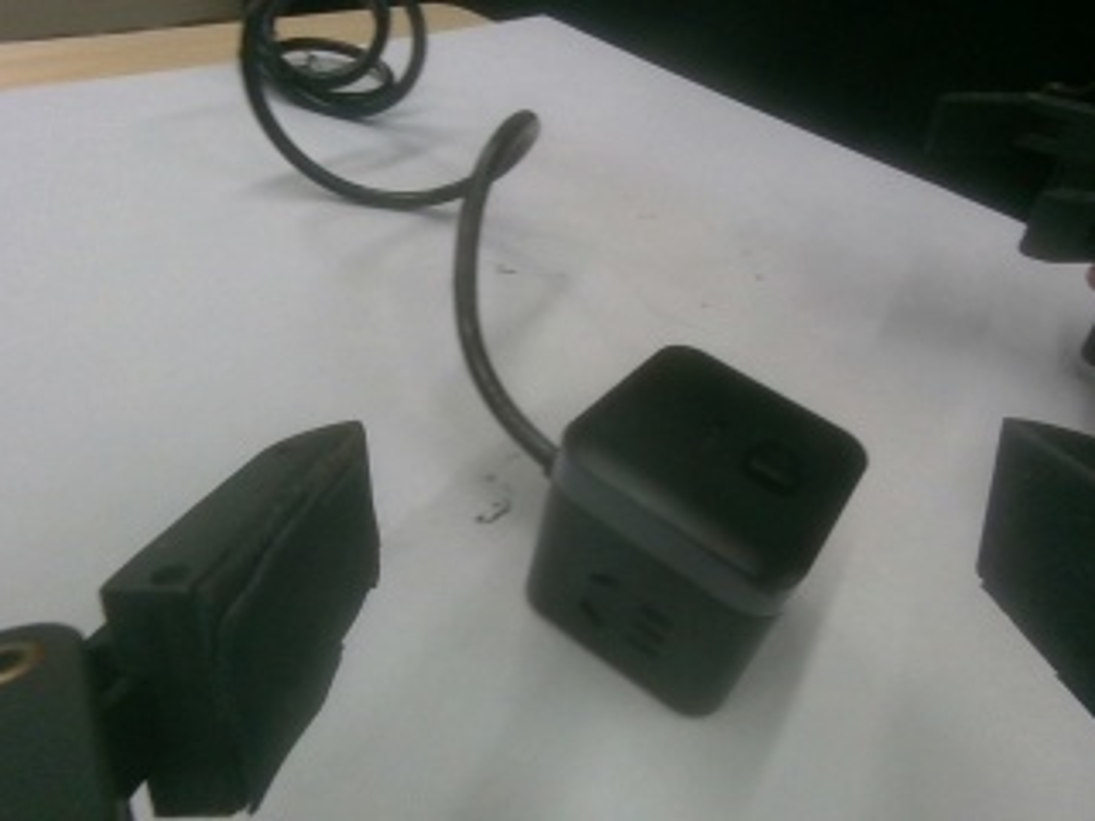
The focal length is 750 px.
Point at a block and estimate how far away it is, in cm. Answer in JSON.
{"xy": [696, 521], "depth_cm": 15.1}
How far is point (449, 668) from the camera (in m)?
0.177
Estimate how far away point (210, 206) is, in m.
0.294
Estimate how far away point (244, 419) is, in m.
0.219
